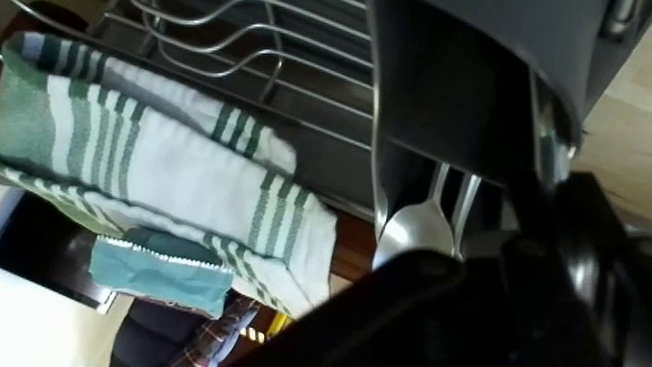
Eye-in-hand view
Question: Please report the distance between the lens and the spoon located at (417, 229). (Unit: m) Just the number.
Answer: 0.307

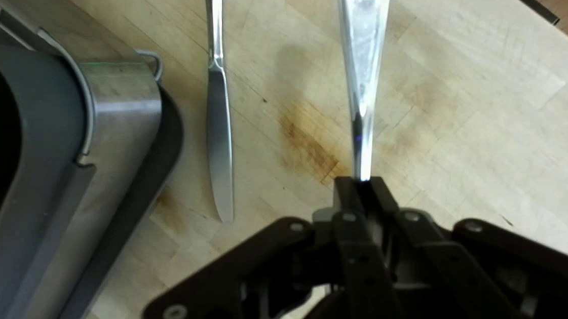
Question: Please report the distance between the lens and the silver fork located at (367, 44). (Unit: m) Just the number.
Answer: 0.163

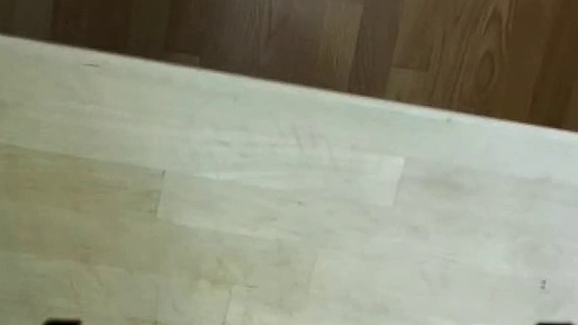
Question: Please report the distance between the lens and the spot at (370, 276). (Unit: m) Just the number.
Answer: 0.383

